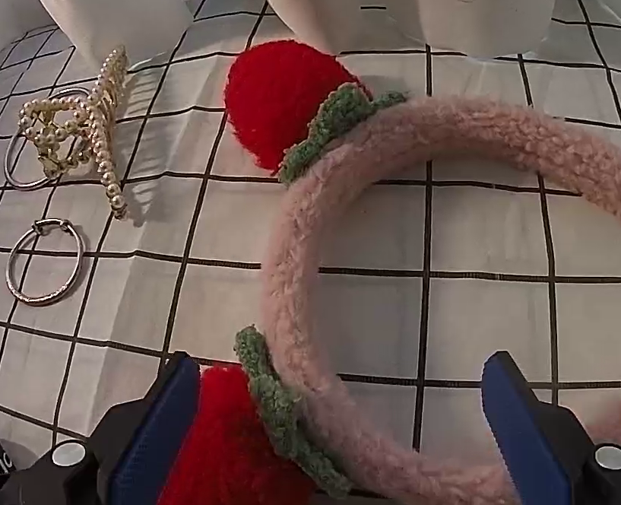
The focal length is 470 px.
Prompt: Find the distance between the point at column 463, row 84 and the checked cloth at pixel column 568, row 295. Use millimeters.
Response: ~108 millimeters

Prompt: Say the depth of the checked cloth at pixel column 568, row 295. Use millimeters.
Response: Close to 150 millimeters.

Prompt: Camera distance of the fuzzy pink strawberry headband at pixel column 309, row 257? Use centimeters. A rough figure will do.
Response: Maybe 14 centimeters.

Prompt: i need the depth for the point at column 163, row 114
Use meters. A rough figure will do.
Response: Its depth is about 0.22 meters.

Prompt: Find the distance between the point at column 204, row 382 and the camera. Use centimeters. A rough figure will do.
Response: About 14 centimeters from the camera.

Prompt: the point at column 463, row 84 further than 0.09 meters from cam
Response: yes

